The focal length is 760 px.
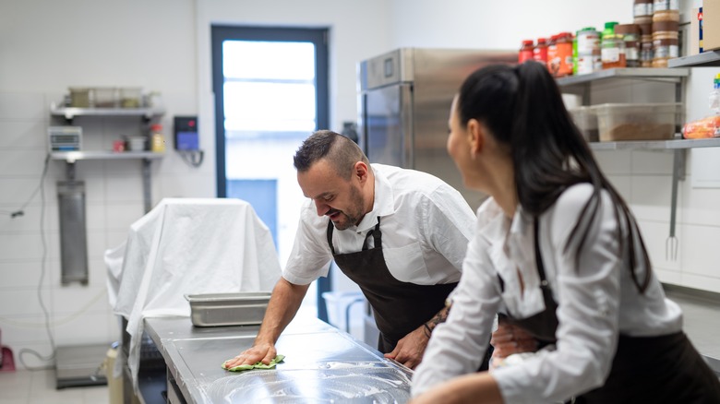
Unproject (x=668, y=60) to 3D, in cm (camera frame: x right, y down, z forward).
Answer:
(109, -50, 268)

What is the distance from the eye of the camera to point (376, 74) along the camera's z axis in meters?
4.29

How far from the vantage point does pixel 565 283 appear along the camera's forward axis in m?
1.00

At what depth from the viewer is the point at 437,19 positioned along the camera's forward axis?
16.5 ft

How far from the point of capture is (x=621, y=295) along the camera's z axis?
3.58 feet

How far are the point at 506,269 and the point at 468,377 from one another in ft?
0.68

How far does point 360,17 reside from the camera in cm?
564

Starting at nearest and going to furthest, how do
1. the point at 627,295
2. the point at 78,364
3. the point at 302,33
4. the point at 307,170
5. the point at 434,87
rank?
1. the point at 627,295
2. the point at 307,170
3. the point at 434,87
4. the point at 78,364
5. the point at 302,33

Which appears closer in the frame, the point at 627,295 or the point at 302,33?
the point at 627,295

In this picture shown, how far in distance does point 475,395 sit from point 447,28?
4146mm

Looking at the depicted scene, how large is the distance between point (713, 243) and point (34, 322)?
4.26 m

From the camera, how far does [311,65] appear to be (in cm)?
570

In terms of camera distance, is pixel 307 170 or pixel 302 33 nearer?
pixel 307 170

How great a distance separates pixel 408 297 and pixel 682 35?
5.24 feet

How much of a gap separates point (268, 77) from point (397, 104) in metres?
1.81

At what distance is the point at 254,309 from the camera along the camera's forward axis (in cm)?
263

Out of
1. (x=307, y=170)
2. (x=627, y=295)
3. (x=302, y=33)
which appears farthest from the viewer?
(x=302, y=33)

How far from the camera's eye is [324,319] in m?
5.75

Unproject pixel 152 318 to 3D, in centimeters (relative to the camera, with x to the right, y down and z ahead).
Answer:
(-78, 44, 284)

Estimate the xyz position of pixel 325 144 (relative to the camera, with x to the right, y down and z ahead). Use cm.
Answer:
(-10, -16, 210)

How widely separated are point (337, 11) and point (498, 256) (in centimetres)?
469

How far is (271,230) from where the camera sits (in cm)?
564
